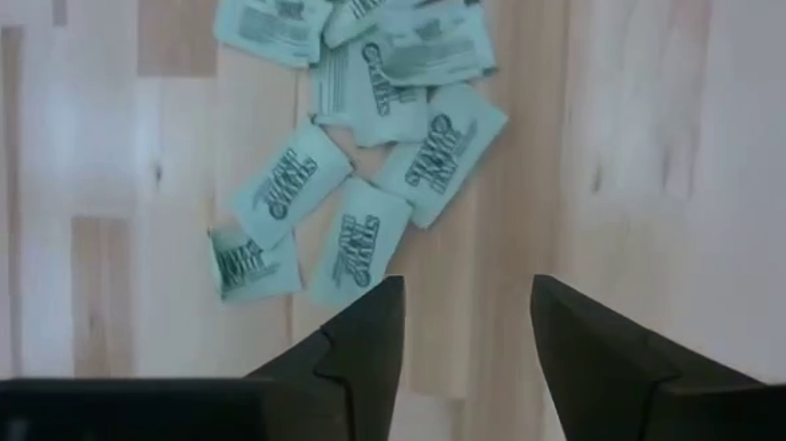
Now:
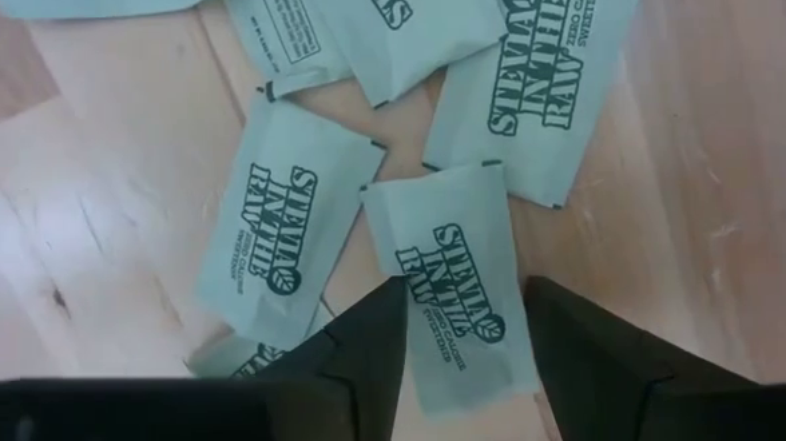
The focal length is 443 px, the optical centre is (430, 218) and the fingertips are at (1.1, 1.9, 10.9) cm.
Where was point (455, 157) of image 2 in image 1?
[386, 185]
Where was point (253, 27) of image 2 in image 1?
[319, 87]
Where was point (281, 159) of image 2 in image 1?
[304, 151]
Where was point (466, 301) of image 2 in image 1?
[360, 257]
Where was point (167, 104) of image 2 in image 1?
[263, 104]
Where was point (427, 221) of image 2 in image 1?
[366, 209]
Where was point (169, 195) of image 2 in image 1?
[241, 146]
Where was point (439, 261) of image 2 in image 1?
[360, 231]
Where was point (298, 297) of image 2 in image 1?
[281, 223]
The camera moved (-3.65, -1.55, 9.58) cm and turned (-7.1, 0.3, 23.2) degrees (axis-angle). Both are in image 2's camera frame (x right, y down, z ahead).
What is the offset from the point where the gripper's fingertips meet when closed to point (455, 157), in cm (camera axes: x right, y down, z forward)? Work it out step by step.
Same point in image 1: (386, 185)
Lens distortion: small
Corrected for the turn = (386, 185) rotated by (7.1, -0.3, -23.2) degrees = (362, 151)
Shift in x = 362 - 455 = -93 px
Pixels from centre = 362 - 430 = -68 px
Depth = (focal length * move right - pixels from centre * move ahead) / shift = (443 * (-3.65) - (-68) * 9.58) / (-93) = (-1616.95 - (-651.44)) / (-93) = -965.51 / (-93) = 10.4 cm
Right of the camera = (x - centre x) * depth / focal length = (455 - 430) * 10.4 / 443 = 0.6 cm
Down from the camera = (y - centre y) * depth / focal length = (157 - 218) * 10.4 / 443 = -1.4 cm
From the fingertips = (right, down, depth) - fingertips = (0.6, -1.4, 10.4) - (1.1, 1.9, 10.9) = (-0.5, -3.3, -0.5) cm
Is that point where the fingertips would close? no
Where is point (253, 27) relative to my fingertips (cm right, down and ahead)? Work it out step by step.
Same point in image 1: (319, 87)
Lens distortion: small
Corrected for the turn = (319, 87) rotated by (7.1, -0.3, -23.2) degrees = (257, 84)
Shift in y = 84 - 27 = 57 px
Pixels from centre = 84 - 218 = -134 px
Depth = (focal length * move down - pixels from centre * move ahead) / shift = (443 * (-1.55) - (-134) * 9.58) / 57 = (-686.65 - (-1283.72)) / 57 = 597.07 / 57 = 10.5 cm
Right of the camera = (x - centre x) * depth / focal length = (253 - 430) * 10.5 / 443 = -4.2 cm
Down from the camera = (y - centre y) * depth / focal length = (27 - 218) * 10.5 / 443 = -4.5 cm
From the fingertips = (right, down, depth) - fingertips = (-4.2, -4.5, 10.5) - (1.1, 1.9, 10.9) = (-5.3, -6.4, -0.4) cm
Is that point where the fingertips would close? no
